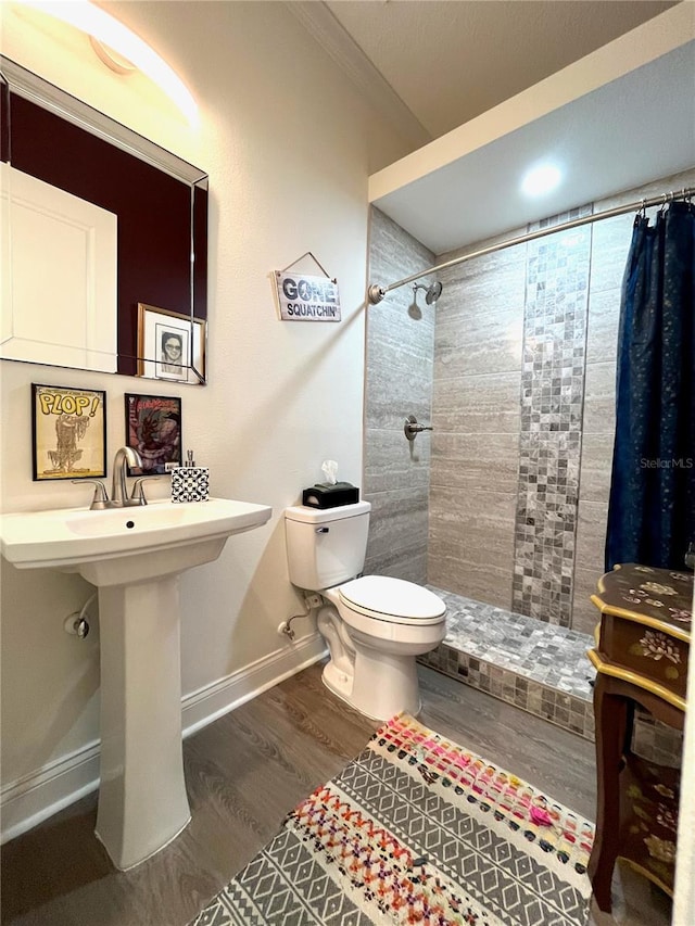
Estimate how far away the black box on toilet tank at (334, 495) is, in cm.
166.9
